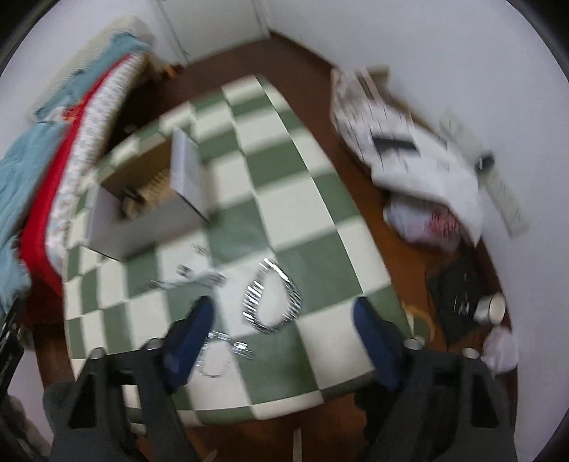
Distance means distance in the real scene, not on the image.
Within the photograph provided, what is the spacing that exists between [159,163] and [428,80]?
82.4cm

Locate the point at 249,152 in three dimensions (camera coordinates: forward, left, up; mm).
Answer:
(305, 50, 133)

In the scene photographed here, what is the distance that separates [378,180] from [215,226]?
1.532 feet

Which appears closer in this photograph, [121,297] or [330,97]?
[121,297]

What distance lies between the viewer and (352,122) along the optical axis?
0.596 metres

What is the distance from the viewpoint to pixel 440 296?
565 millimetres

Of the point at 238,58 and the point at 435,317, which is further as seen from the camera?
the point at 238,58

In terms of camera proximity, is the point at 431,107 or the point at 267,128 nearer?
the point at 267,128

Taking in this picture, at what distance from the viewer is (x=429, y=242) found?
1.771 ft

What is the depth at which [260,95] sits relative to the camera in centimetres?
35.7

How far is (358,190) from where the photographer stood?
0.751 m

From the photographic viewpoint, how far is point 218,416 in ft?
0.620

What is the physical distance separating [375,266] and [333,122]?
0.658 m

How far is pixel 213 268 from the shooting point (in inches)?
9.91

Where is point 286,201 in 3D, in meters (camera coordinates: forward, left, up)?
(0.267, -0.004, 0.050)

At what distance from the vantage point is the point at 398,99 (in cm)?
63.9

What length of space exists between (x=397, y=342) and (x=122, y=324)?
13.44 inches

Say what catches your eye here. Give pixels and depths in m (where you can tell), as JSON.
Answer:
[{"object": "thick silver chain bracelet", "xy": [272, 299]}, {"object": "box", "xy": [142, 213], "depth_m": 0.198}, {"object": "thinner silver bracelet", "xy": [221, 352]}]
